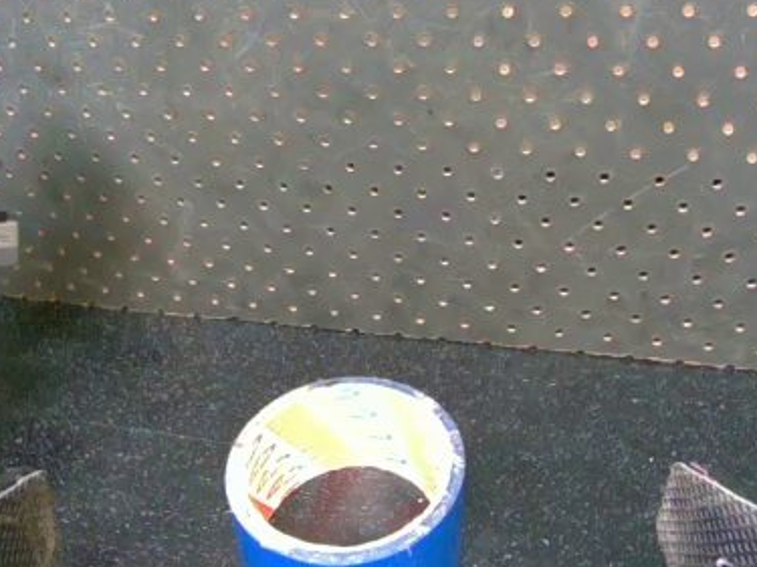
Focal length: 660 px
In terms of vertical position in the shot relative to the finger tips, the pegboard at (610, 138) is further up.
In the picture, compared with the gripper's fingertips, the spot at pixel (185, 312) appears higher.
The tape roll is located 21 cm from the end effector's fingertips.
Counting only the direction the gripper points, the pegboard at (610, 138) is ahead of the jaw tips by 24 cm.
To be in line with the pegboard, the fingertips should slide 12 cm to the right.
